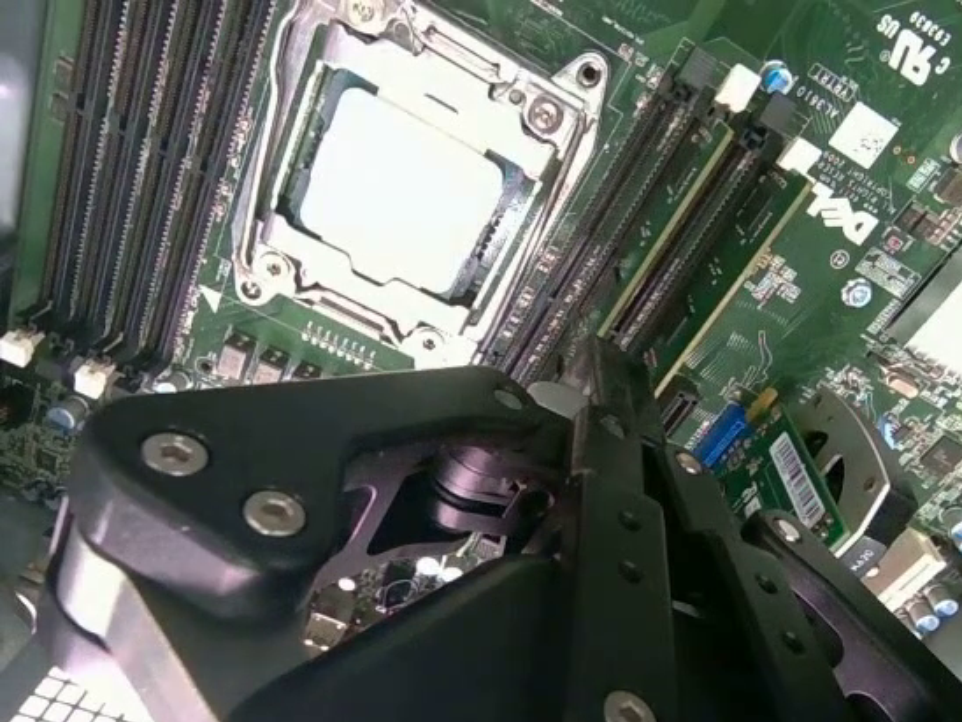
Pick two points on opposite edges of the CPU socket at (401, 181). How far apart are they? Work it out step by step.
Real size: about 7.6 cm
Opposite edges: (264, 144), (554, 222)
Size in pixels = sqrt((554 - 264)^2 + (222 - 144)^2) = 300 px
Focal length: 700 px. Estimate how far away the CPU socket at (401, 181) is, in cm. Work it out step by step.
Distance = focal length * real size / size in pixels = 700 * 7.6 / 300 = 17.7 cm
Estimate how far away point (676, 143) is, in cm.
17.2
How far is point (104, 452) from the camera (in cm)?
6.9
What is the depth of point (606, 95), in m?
0.169
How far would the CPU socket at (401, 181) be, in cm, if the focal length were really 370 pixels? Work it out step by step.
Distance = focal length * real size / size in pixels = 370 * 7.6 / 300 = 9.4 cm
